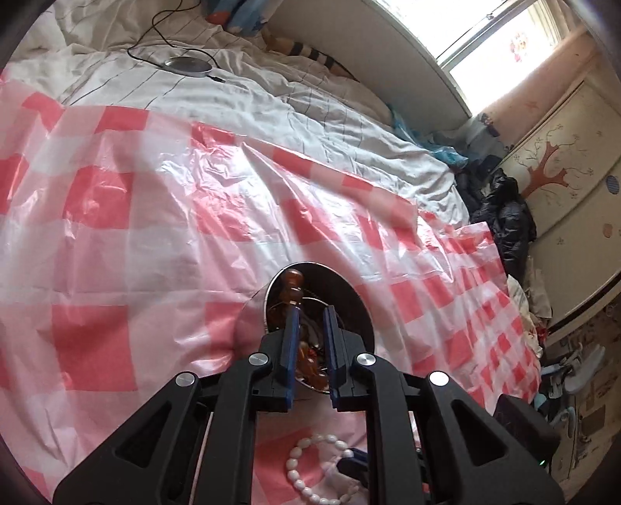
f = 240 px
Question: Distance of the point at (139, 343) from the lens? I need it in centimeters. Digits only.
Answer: 11.1

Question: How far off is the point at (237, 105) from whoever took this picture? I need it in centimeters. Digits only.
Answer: 33.1

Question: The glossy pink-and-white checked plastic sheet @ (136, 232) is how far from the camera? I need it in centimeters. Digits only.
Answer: 13.6

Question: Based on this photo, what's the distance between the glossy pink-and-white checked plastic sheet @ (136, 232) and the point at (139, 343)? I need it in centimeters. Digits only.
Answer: 7.6

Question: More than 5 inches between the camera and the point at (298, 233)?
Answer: yes

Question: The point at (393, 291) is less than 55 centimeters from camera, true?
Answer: yes

